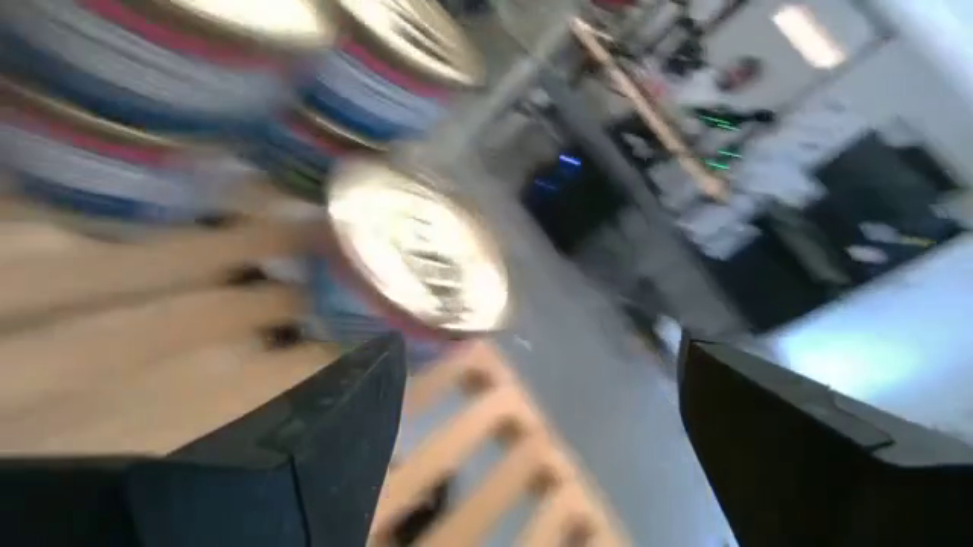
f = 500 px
The gripper-frame move from the fingertips to the ribbed-top can @ (174, 66) is eighty-eight millimetres left, sixty-one millimetres up and thirty-seven millimetres forward.
